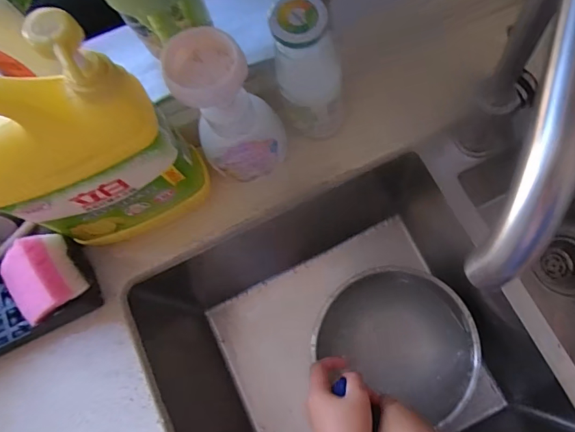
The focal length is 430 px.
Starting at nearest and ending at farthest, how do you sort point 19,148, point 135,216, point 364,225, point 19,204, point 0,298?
point 19,148, point 19,204, point 135,216, point 0,298, point 364,225

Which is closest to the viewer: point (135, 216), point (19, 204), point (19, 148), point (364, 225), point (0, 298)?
point (19, 148)

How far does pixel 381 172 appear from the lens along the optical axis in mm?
698

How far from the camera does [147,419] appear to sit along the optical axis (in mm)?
450

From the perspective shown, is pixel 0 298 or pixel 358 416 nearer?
pixel 358 416

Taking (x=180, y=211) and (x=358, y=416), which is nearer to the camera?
(x=358, y=416)

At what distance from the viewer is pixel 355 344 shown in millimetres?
584

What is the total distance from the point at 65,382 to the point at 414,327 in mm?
408

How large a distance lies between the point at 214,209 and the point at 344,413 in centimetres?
25.5

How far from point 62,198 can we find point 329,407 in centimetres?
30.0

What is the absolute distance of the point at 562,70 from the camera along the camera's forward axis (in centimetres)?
15.8

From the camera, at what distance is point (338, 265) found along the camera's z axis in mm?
679

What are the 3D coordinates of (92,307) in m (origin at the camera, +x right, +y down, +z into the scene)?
(-0.198, 0.098, 0.494)

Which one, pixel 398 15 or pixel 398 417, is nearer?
pixel 398 417

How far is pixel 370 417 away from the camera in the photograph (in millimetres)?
414

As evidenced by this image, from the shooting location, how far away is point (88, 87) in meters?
0.327

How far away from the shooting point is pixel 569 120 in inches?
5.90

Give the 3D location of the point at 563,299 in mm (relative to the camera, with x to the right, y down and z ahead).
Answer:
(410, 124, 581)

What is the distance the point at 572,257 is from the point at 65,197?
692 mm

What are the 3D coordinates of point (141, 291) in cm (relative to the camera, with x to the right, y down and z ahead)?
(-17.9, 9.8, 59.0)

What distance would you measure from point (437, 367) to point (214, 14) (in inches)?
19.94

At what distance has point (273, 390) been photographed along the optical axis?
64.4cm

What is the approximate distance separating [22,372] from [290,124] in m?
0.377
